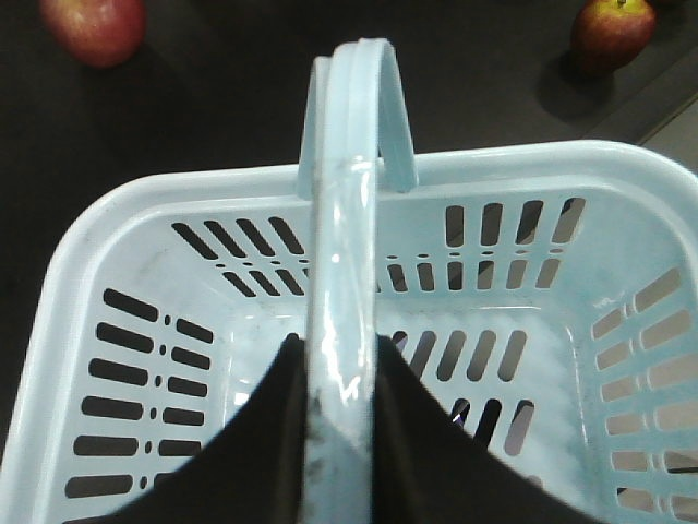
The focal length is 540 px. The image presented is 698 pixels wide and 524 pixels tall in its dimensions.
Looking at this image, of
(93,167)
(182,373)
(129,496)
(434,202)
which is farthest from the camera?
(93,167)

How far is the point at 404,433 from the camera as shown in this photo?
79 mm

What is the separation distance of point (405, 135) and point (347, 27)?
46.1 centimetres

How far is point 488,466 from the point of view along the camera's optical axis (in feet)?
0.233

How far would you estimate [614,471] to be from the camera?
0.916 feet

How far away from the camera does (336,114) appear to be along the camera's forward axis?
123 millimetres

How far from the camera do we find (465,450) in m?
0.075

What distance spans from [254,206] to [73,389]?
0.359ft

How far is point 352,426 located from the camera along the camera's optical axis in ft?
0.311

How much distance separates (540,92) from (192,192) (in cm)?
44.2

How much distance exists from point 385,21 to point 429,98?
4.54 inches

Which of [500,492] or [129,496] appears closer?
[500,492]

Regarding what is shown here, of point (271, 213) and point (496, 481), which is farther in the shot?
point (271, 213)

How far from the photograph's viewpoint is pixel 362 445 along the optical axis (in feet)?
0.313

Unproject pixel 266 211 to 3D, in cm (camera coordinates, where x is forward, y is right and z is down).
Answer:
(25.2, -3.5, -1.5)

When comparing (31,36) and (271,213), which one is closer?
(271,213)

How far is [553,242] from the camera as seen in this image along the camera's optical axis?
275 mm

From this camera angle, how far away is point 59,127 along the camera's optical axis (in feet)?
1.822

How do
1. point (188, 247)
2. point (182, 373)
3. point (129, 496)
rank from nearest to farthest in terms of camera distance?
point (129, 496) → point (188, 247) → point (182, 373)

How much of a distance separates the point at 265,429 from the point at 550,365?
0.279m

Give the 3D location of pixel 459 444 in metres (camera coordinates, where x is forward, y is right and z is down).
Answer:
(0.077, 0.017, 0.028)

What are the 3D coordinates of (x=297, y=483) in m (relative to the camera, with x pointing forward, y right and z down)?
(0.084, -0.007, 0.037)

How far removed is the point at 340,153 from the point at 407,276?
19.9cm
